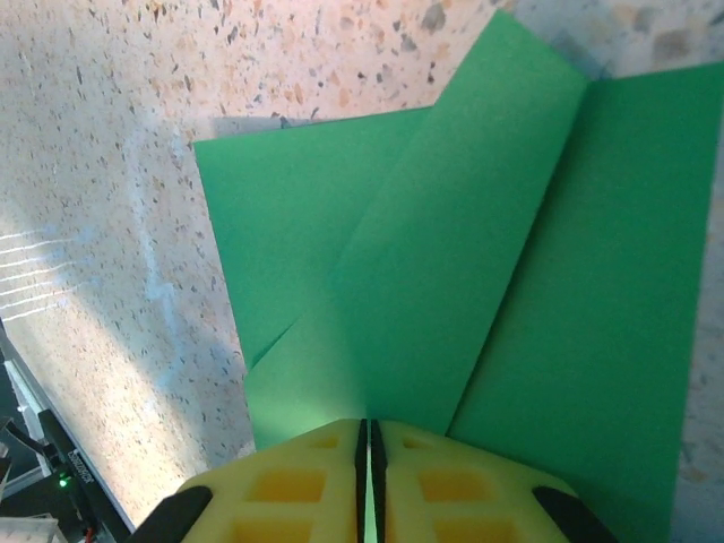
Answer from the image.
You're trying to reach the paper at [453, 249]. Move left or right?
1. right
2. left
1

